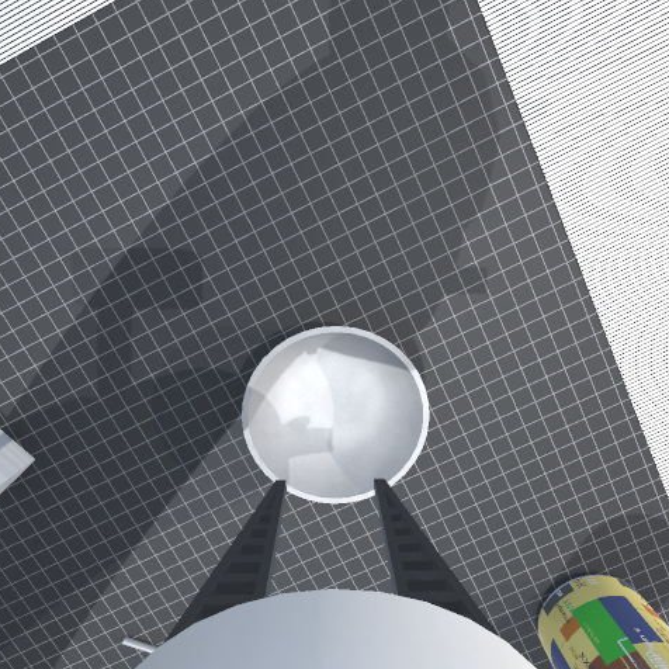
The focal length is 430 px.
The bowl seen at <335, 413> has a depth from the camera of 0.24 m.
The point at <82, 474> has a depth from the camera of 0.25 m.
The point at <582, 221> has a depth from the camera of 0.94 m.
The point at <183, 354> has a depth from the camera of 0.23 m.
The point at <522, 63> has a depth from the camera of 0.87 m.
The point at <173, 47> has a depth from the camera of 0.20 m.
